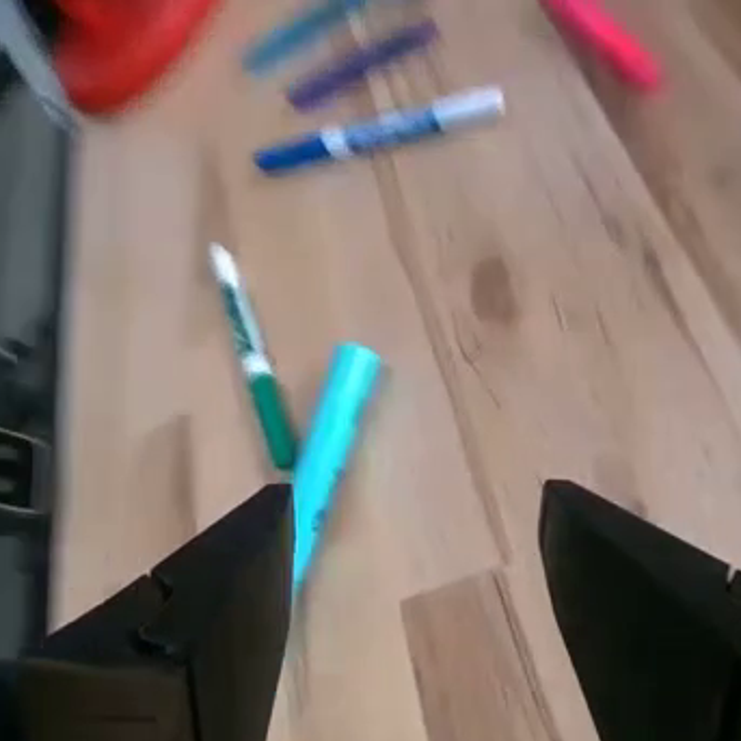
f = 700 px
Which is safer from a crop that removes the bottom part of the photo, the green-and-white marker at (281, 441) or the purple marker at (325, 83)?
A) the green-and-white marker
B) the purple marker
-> B
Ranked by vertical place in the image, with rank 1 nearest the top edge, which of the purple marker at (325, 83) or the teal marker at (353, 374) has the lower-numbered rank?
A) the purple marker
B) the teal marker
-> A
